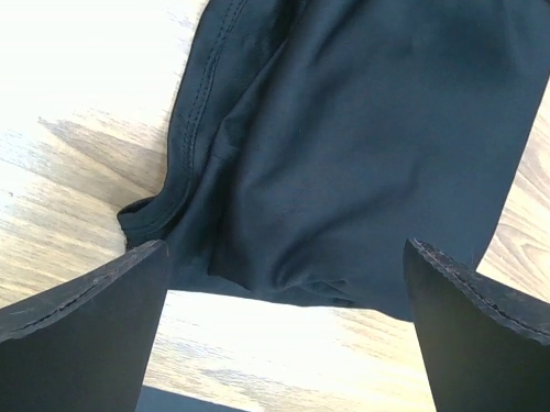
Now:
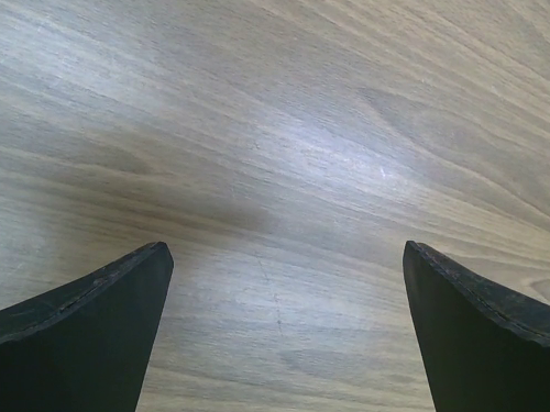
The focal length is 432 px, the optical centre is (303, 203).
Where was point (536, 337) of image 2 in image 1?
on the gripper
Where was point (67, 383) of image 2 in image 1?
on the gripper
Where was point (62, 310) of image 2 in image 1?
on the gripper
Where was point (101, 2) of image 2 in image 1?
out of view
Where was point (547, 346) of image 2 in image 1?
on the gripper
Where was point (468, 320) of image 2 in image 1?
on the gripper
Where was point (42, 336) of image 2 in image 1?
on the gripper
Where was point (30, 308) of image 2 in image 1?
on the gripper
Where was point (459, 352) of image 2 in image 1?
on the gripper
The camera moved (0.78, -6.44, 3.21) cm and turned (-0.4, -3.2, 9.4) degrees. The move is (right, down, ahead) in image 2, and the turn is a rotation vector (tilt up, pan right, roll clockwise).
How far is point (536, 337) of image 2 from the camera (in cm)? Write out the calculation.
Match in image 1: it moves with the camera, so can't triangulate
Estimated depth ≈ 6.9 cm
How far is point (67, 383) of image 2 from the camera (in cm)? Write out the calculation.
Match in image 1: it moves with the camera, so can't triangulate
Estimated depth ≈ 8.7 cm
